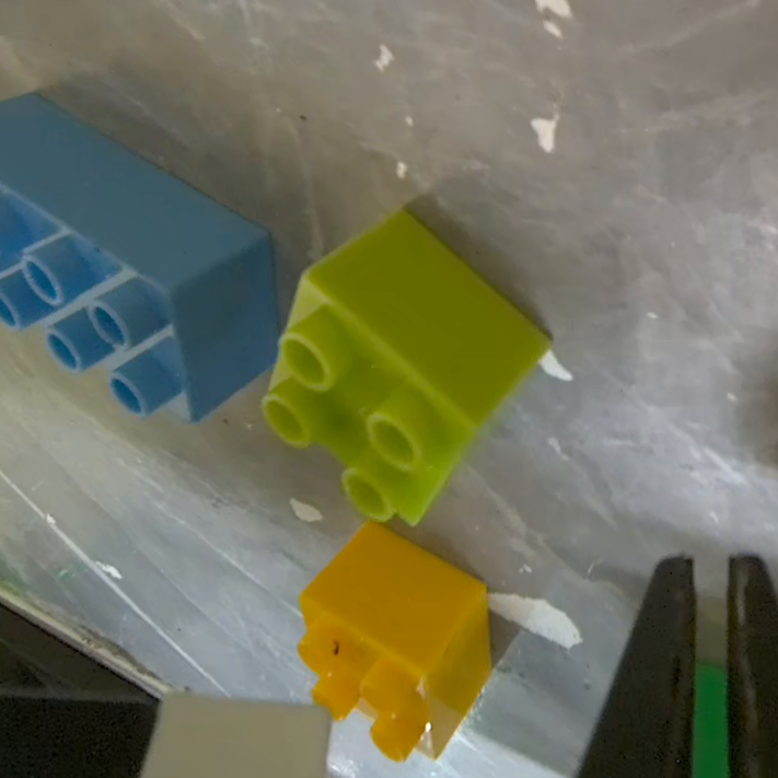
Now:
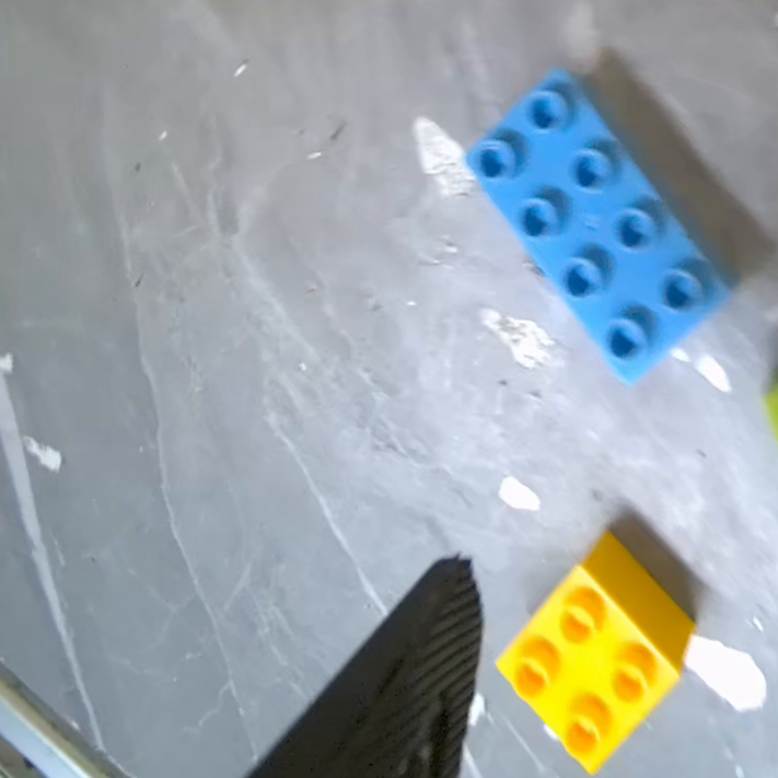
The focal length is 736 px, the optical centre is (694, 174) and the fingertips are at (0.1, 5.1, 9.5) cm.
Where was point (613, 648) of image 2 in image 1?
[369, 662]
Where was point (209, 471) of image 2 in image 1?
[166, 553]
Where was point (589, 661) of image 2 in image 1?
[359, 683]
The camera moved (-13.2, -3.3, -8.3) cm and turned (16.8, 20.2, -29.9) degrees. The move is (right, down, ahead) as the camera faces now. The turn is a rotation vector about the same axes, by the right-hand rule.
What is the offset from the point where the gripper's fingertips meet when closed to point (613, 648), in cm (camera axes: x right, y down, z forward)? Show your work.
Same point in image 1: (369, 662)
Lens distortion: small
Corrected for the turn = (369, 662) rotated by (-16.8, -20.2, 29.9) degrees = (-699, 838)
Parallax in x = -699 - 613 = -1312 px
Pixels from centre = -699 - 694 = -1393 px
Depth = (focal length * move right - pixels from centre * move ahead) / parallax = (736 * (-13.2) - (-1393) * (-8.3)) / (-1312) = (-9715.2 - 11561.9) / (-1312) = -21277.1 / (-1312) = 16.2 cm
Right of the camera: about -1.8 cm
Down from the camera: about 9.8 cm
From the fingertips = (right, down, depth) - fingertips = (-1.8, 9.8, 16.2) - (0.1, 5.1, 9.5) = (-1.9, 4.7, 6.7) cm
Between the fingers? no
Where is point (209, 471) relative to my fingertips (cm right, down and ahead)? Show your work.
Same point in image 1: (166, 553)
Lens distortion: small
Corrected for the turn = (166, 553) rotated by (-16.8, -20.2, 29.9) degrees = (-961, 488)
Parallax in x = -961 - 209 = -1170 px
Pixels from centre = -961 - 694 = -1655 px
Depth = (focal length * move right - pixels from centre * move ahead) / parallax = (736 * (-13.2) - (-1655) * (-8.3)) / (-1170) = (-9715.2 - 13736.5) / (-1170) = -23451.7 / (-1170) = 20.0 cm
Right of the camera: about -13.3 cm
Down from the camera: about 7.6 cm
From the fingertips = (right, down, depth) - fingertips = (-13.3, 7.6, 20.0) - (0.1, 5.1, 9.5) = (-13.4, 2.5, 10.5) cm
Between the fingers? no
